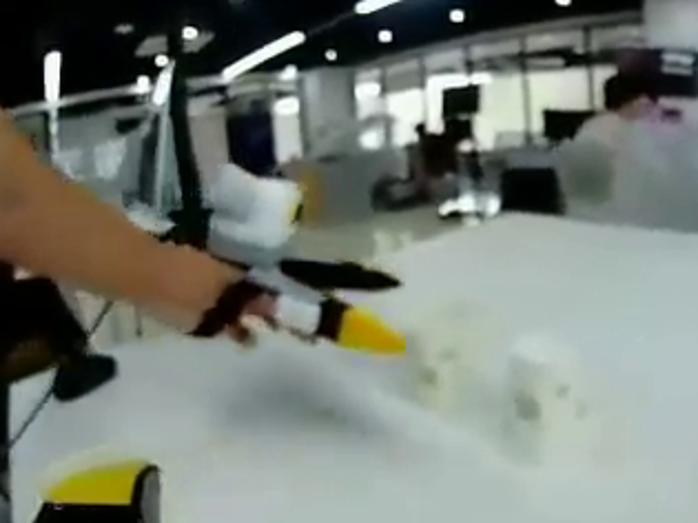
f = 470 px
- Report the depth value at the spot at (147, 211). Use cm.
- The spot at (147, 211) sits about 71 centimetres away.
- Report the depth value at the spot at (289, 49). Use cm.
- Around 566 centimetres.
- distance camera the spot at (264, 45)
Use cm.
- Close to 561 centimetres.
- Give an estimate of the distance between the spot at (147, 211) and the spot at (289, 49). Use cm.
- Best guess: 565 centimetres.
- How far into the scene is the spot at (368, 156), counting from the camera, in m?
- Roughly 5.92 metres from the viewpoint.
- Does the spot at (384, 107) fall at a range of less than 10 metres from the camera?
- yep
